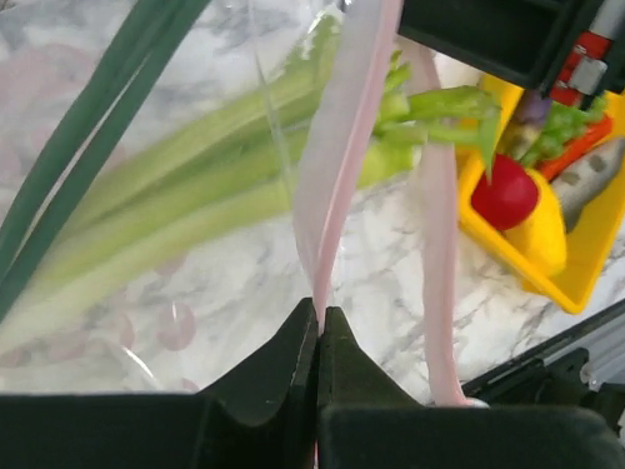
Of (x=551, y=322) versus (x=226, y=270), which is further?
(x=551, y=322)

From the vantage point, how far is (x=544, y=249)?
48.0 centimetres

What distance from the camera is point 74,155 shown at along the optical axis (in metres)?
0.321

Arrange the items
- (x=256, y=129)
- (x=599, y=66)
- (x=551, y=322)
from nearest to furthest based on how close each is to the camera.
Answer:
(x=599, y=66) → (x=256, y=129) → (x=551, y=322)

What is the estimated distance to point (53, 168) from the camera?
316mm

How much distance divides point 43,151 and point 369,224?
0.846ft

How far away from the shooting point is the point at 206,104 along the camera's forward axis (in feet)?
1.178

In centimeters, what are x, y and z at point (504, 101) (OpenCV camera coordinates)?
(17.1, -11.8, 43.1)

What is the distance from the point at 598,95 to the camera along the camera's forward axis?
0.459 ft

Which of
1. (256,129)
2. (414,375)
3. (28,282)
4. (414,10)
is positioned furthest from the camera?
(414,375)

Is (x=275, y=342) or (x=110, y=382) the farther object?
(x=110, y=382)

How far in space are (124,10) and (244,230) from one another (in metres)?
0.167

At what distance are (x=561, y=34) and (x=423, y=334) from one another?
38.5cm

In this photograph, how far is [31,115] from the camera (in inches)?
12.11

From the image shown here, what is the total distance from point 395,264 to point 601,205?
28.9 centimetres

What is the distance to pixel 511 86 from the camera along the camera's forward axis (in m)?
0.433

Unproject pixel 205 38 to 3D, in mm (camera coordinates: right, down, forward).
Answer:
(-75, -138, 353)

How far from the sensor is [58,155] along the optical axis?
1.037 feet

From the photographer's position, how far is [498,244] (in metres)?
0.442

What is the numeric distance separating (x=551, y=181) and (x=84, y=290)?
0.486m

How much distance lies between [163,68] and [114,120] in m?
0.049

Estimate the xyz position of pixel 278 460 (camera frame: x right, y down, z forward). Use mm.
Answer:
(-4, 26, 56)

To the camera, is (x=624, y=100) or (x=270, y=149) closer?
(x=270, y=149)
